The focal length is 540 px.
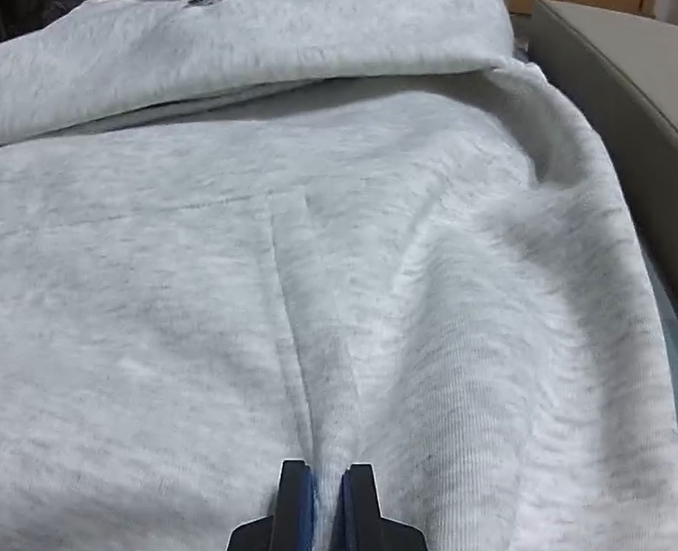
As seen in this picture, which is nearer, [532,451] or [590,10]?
[532,451]

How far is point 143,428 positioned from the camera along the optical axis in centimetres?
12.6

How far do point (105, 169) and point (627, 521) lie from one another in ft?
0.748

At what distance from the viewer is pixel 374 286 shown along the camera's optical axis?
0.161 m

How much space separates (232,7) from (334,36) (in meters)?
0.096

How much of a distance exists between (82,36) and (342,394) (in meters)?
0.338

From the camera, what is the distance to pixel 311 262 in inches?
6.54

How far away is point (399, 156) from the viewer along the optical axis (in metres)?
0.207

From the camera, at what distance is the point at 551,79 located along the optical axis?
0.339 meters

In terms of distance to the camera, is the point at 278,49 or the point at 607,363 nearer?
the point at 607,363

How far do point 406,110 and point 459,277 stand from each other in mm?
116

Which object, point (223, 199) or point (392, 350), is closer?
point (392, 350)

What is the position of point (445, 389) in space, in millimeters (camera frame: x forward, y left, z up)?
(128, -26, -28)

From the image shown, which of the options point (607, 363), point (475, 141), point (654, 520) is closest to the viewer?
point (654, 520)

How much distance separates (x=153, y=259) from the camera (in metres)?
0.172

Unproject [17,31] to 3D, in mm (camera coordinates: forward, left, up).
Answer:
(1560, 1152, 930)

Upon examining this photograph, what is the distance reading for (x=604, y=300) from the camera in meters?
0.150

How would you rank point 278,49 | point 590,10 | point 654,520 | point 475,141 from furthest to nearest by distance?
1. point 590,10
2. point 278,49
3. point 475,141
4. point 654,520

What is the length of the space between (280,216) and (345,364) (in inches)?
2.61

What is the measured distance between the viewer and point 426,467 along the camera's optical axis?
11.2 centimetres

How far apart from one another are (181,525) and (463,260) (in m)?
0.115

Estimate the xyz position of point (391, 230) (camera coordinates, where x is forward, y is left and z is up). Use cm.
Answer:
(17.6, -1.7, 1.5)

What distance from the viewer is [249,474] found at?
119 millimetres
